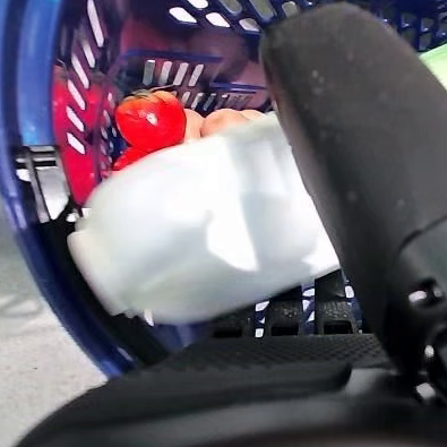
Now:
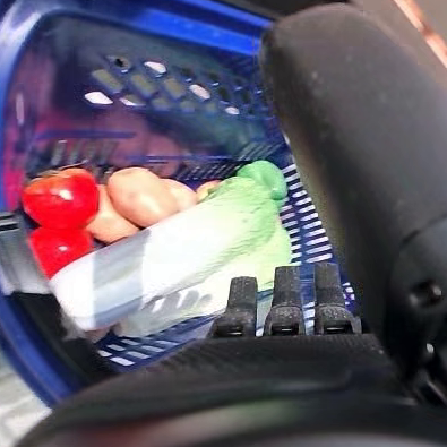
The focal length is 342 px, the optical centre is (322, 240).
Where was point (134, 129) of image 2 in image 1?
[220, 53]
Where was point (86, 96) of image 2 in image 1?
[171, 12]
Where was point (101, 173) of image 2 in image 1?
[192, 99]
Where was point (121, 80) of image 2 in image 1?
out of view
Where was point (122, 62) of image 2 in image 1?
out of view
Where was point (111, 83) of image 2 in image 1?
out of view
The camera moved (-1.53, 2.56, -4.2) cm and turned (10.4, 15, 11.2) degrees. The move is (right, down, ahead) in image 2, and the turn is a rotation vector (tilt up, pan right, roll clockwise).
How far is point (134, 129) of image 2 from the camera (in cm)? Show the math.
Match in image 1: (220, 53)
Lens distortion: small
Without the rotation = (220, 53) rotated by (-10.4, -15, -11.2) degrees = (93, 141)
Disparity in x = 93 - 134 = -41 px
Pixels from centre = 93 - 322 = -229 px
Depth = (focal length × move right - pixels from centre × move ahead) / disparity = (342 × (-1.53) - (-229) × (-4.2)) / (-41) = (-523.26 - 961.8) / (-41) = -1485.06 / (-41) = 36.2 cm
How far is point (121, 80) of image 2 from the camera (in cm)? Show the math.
Match in image 1: out of view, so can't triangulate
Estimated depth ≈ 28.4 cm
